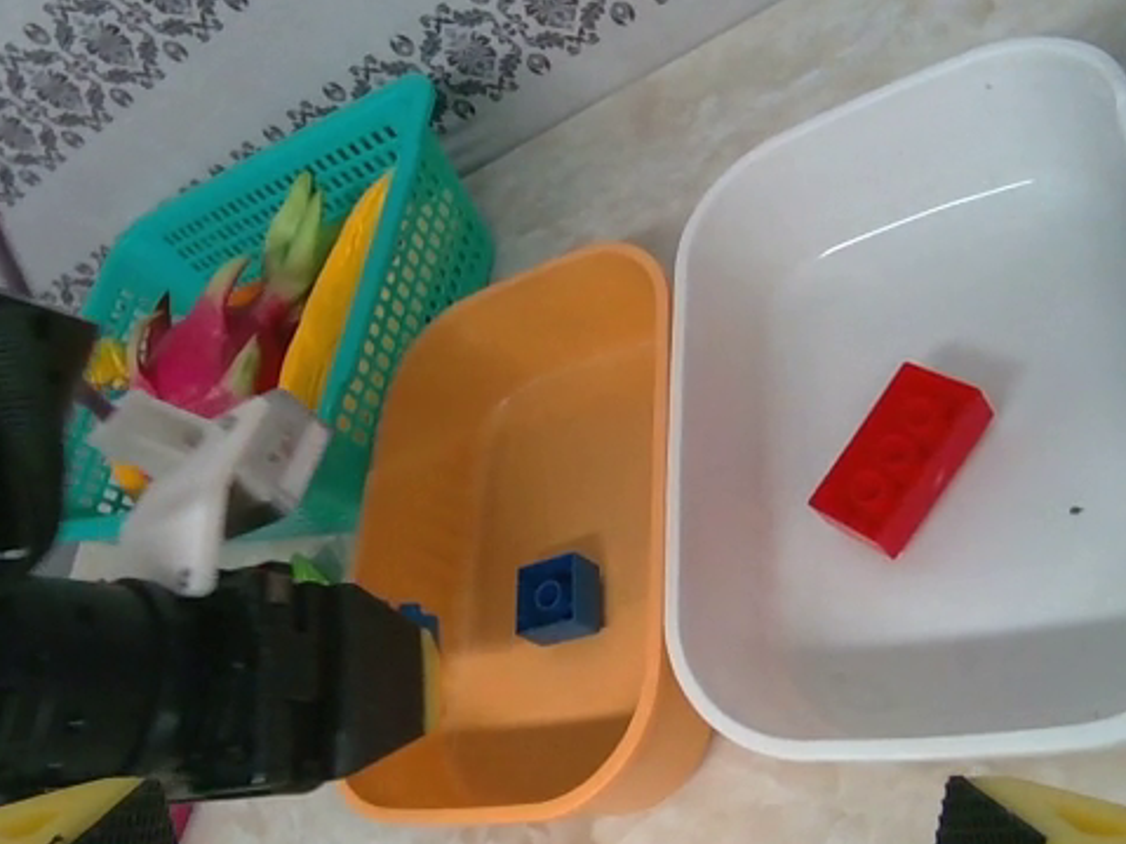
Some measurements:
[request] Compared with the blue brick at (560, 595), does the red cube at (925, 424) have more room between it and the photo's bottom edge?
[reply] Yes
[request] If the red cube at (925, 424) drifted to the left in the image and the blue brick at (560, 595) didn't move, would the two get closer horizontally?
[reply] Yes
[request] A lid slides in horizontally and hides the red cube at (925, 424) only after hiding the blue brick at (560, 595). From which side of the image does it enter: right or left?
[reply] Left
[request] After applying np.flipud to the image, which would appear lower, the blue brick at (560, 595) or the red cube at (925, 424)?
[reply] The red cube
